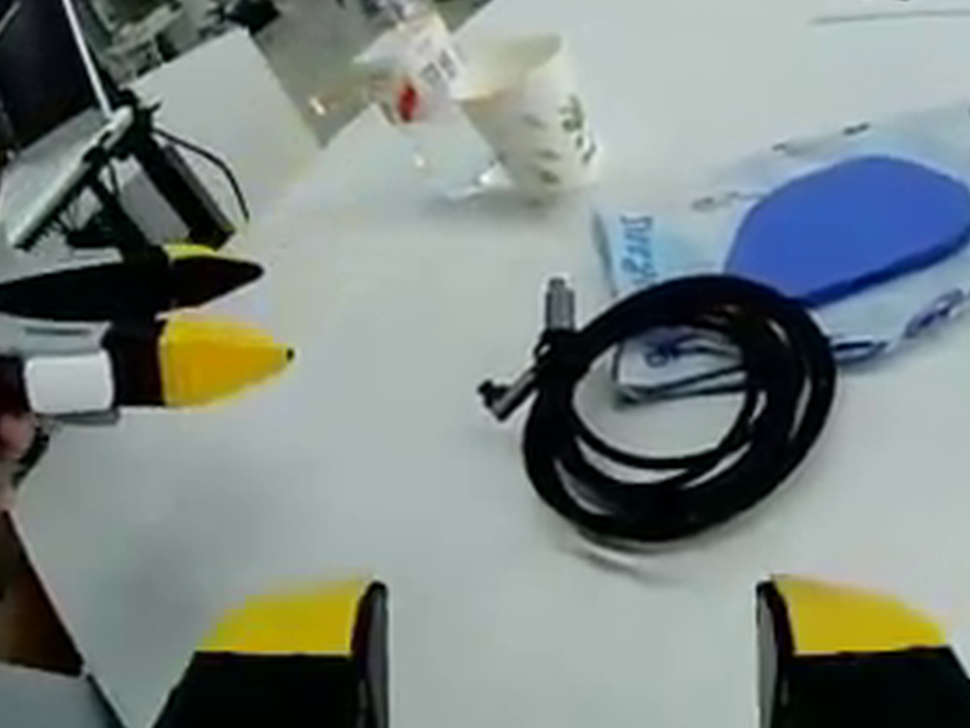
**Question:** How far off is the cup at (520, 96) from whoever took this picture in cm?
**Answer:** 38 cm

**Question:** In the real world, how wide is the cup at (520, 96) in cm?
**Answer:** 6 cm

